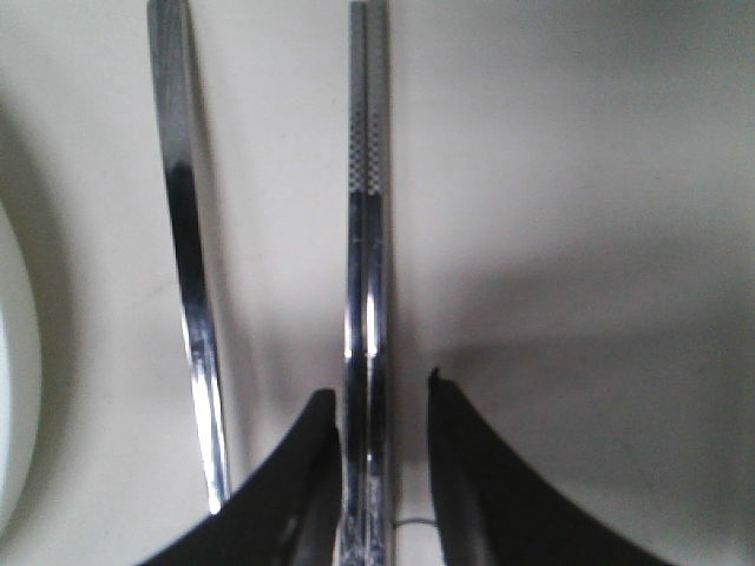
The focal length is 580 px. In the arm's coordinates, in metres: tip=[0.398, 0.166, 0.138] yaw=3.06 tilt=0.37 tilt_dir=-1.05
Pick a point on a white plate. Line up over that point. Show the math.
White plate: pixel (19, 333)
Going straight down, the gripper lands at: (405, 402)
Error right in the image ≈ -0.087 m
Error up in the image ≈ 0.019 m
Image right, in the arm's axes = (cos(yaw), sin(yaw)) = (cos(3.06), sin(3.06)) = (-0.997, 0.082)
Image up, in the arm's axes = (-sin(yaw), cos(yaw)) = (-0.082, -0.997)
Move = error right * image right + error up * image up = -0.087 * (-0.997, 0.082) + 0.019 * (-0.082, -0.997) = (0.085, -0.026) m
Target = tip + move = (0.398, 0.166) + (0.085, -0.026) = (0.483, 0.140) m
Distance to move = sqrt(0.085^2 + (-0.026)^2) = 0.089 m
Already lined up (within 0.02 m)? 0.089 >= 0.02, so no
